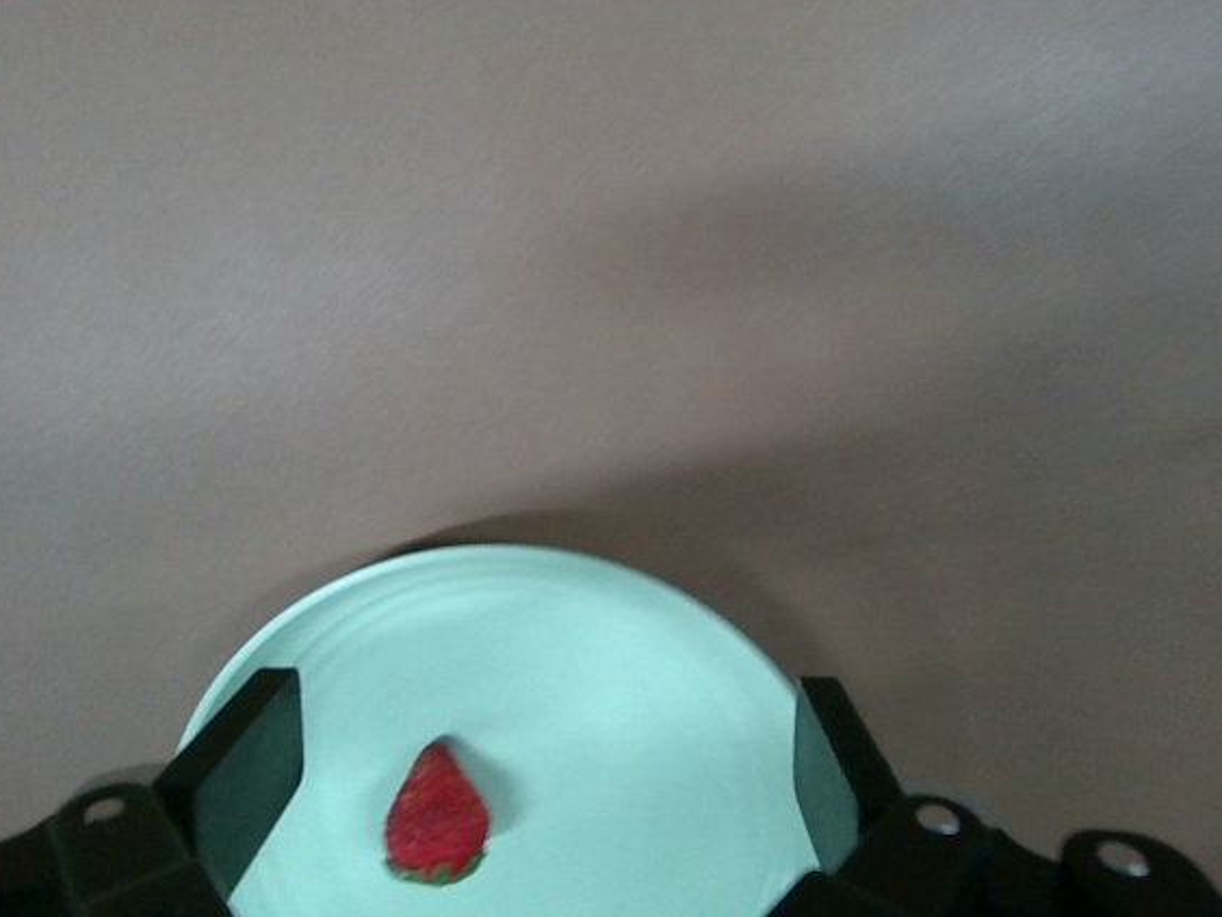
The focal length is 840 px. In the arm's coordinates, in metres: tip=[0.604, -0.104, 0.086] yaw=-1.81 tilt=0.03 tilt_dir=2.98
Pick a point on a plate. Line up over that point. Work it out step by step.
Plate: at (618, 657)
Spot straight below the gripper: (566, 588)
Gap right in the picture: about 0.015 m
Gap up in the picture: about -0.024 m
Picture right, in the arm's axes = (cos(yaw), sin(yaw)) = (cos(-1.81), sin(-1.81)) = (-0.237, -0.972)
Picture up, in the arm's axes = (-sin(yaw), cos(yaw)) = (0.972, -0.237)
Move = gap right * picture right + gap up * picture up = 0.015 * (-0.237, -0.972) + (-0.024) * (0.972, -0.237) = (-0.027, -0.009) m
Target = tip + move = (0.604, -0.104) + (-0.027, -0.009) = (0.577, -0.113) m
Length of the move = sqrt((-0.027)^2 + (-0.009)^2) = 0.028 m
Already lined up (within 0.02 m)? 0.028 >= 0.02, so no
